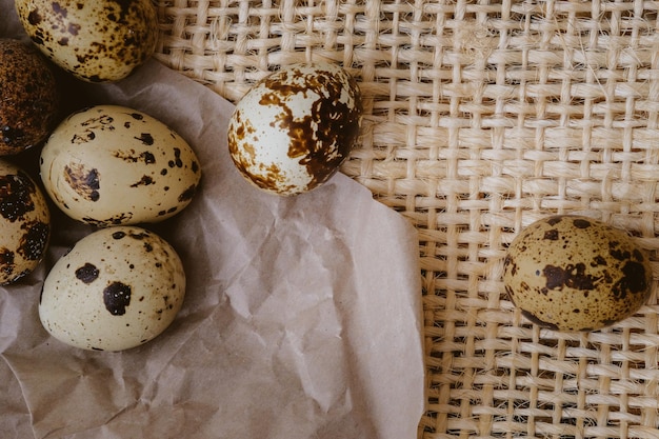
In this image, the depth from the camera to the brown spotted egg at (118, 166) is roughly 9.6 inches.
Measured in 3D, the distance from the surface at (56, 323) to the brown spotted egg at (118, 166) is 1.4 inches.
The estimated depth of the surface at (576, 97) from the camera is 10.1 inches.
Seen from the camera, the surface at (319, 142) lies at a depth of 9.4 inches.
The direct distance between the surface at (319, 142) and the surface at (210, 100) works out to 1.4 inches.
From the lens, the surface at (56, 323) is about 9.7 inches away.
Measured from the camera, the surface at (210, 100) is 10.2 inches away.
